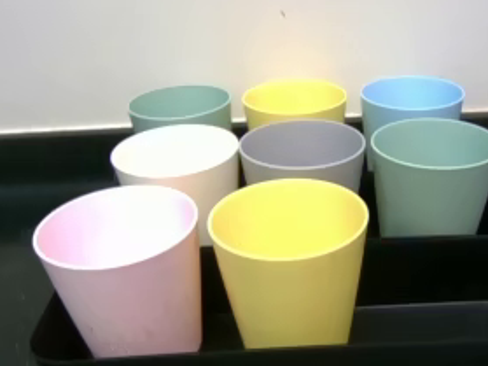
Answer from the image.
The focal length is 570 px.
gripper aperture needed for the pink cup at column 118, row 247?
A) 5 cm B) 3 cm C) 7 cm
C)
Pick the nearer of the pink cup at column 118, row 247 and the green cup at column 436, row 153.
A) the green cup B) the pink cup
B)
